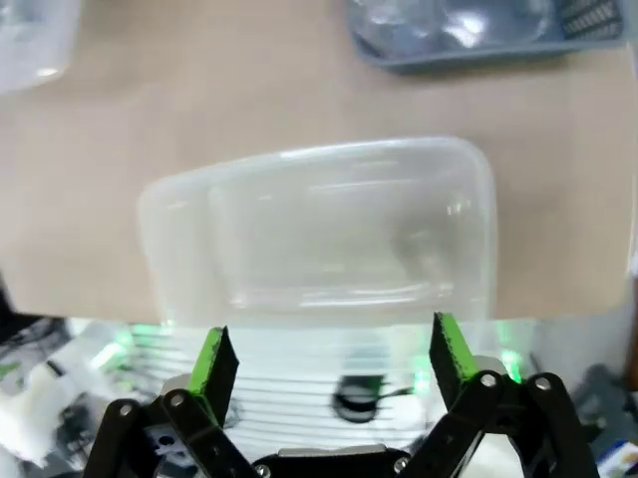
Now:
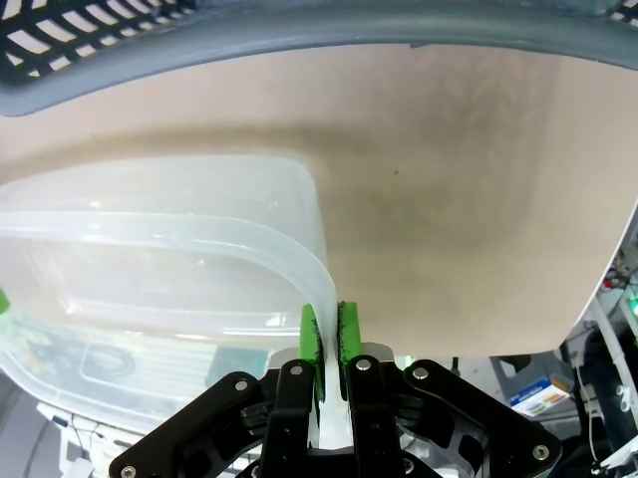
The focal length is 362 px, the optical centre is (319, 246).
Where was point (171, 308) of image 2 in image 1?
[346, 280]
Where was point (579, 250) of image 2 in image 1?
[609, 204]
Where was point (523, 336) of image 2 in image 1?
[594, 285]
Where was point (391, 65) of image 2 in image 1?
[484, 103]
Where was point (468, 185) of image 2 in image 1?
[533, 165]
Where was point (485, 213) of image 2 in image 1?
[546, 182]
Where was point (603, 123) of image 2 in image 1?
[595, 118]
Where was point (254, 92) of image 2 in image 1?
[419, 120]
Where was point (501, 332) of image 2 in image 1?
[578, 281]
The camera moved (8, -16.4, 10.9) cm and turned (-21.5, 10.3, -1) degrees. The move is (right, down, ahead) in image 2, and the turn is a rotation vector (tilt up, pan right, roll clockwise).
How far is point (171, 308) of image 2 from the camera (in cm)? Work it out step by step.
Match in image 1: (346, 280)
Lens distortion: too large to triangulate
Depth: about 27.9 cm
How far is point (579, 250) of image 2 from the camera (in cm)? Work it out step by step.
Match in image 1: (609, 204)
Lens distortion: too large to triangulate
Depth: about 21.2 cm
